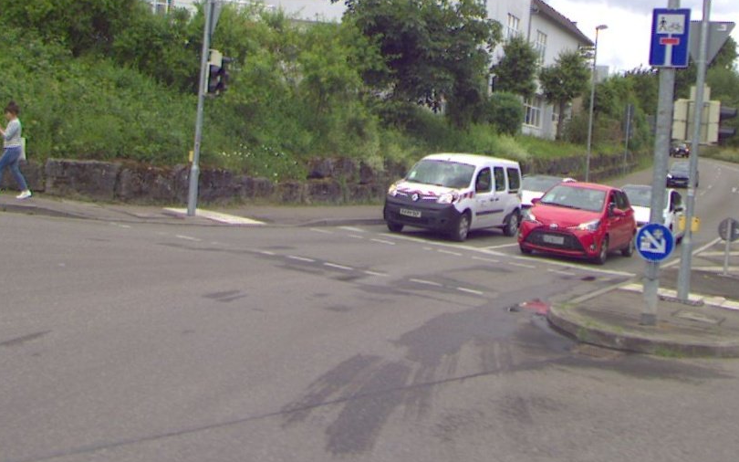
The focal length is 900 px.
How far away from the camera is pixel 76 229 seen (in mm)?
13354

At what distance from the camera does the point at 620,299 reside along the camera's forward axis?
1261 cm

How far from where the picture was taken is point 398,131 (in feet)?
97.1

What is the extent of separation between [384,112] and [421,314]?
2165 cm

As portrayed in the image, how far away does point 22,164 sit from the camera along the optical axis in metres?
15.7

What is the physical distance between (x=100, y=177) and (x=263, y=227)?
135 inches

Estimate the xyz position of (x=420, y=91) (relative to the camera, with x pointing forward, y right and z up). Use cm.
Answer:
(3336, 189, 501)

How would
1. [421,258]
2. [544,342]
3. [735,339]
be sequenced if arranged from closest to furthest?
[544,342] → [735,339] → [421,258]

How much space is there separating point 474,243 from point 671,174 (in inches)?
1464

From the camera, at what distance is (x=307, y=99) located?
24.6m

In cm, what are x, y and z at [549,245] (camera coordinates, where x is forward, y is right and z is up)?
(1774, 353, -25)

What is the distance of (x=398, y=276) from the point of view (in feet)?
42.2

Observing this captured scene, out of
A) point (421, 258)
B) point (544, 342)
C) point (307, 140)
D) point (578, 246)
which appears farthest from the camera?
point (307, 140)

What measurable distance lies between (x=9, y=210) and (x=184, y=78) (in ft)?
25.6

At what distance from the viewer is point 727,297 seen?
1465cm

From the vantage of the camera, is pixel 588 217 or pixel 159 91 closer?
pixel 588 217

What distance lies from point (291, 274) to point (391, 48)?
64.7 feet

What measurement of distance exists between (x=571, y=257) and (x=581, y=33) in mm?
52908

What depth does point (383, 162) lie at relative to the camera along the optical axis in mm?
25585

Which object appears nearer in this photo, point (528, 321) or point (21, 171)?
point (528, 321)

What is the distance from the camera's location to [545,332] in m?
9.61

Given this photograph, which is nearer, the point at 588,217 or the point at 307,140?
the point at 588,217

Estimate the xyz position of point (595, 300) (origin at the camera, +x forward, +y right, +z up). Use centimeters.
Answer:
(1225, 304, -89)
